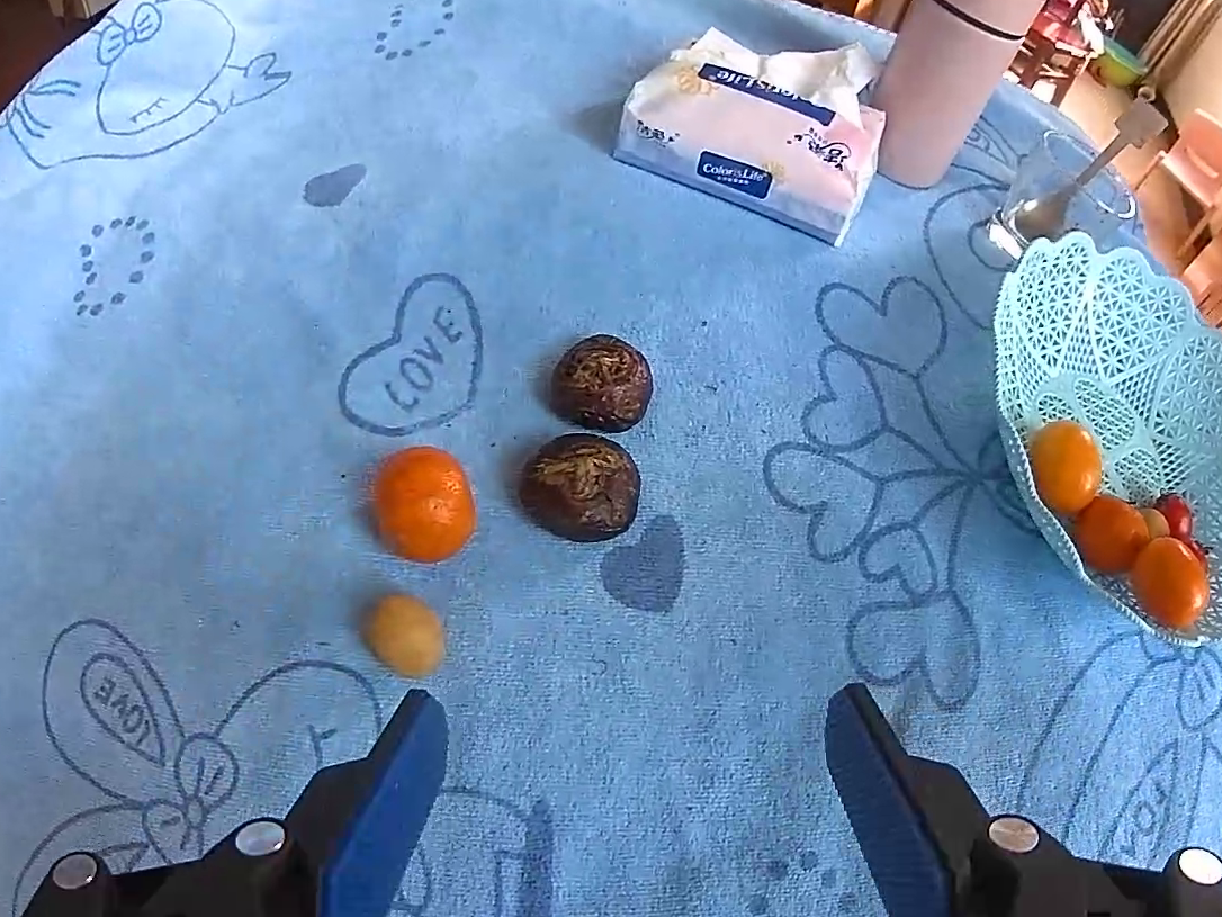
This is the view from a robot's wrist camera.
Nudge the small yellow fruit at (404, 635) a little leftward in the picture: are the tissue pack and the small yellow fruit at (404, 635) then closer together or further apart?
further apart
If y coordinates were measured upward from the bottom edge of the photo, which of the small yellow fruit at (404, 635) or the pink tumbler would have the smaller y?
the small yellow fruit
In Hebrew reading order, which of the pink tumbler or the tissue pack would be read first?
the pink tumbler
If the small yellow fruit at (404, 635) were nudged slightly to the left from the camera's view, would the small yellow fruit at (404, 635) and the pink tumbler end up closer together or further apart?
further apart
